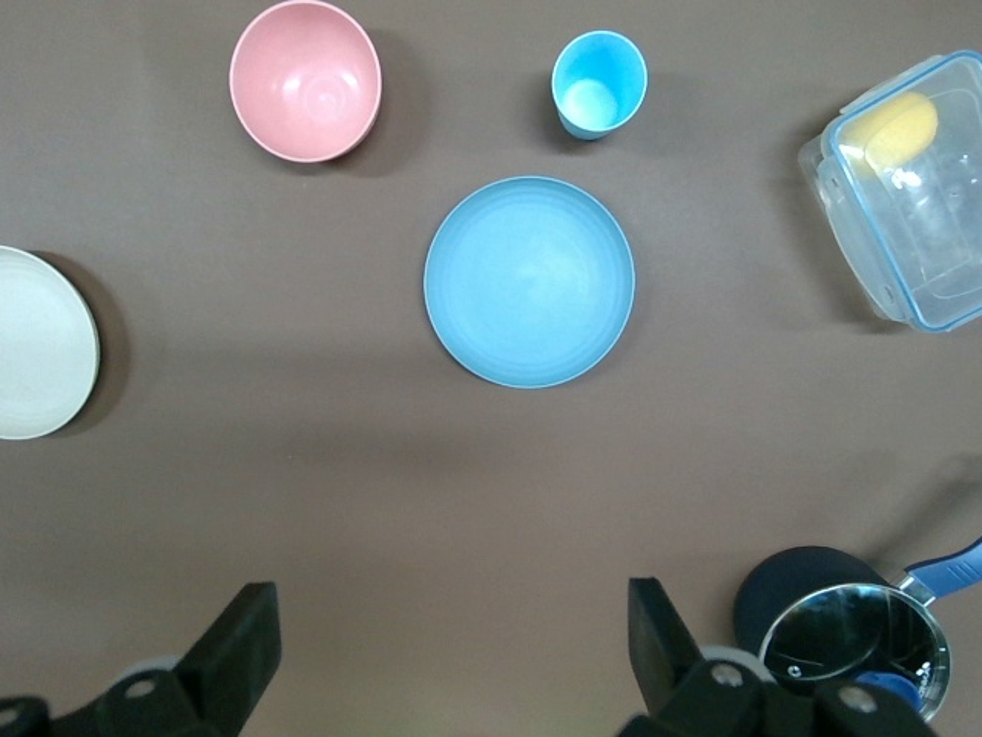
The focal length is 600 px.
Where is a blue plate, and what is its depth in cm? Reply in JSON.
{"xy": [528, 281], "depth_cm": 58.5}
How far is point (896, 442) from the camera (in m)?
0.587
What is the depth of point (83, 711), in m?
0.103
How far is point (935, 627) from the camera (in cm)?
52.8
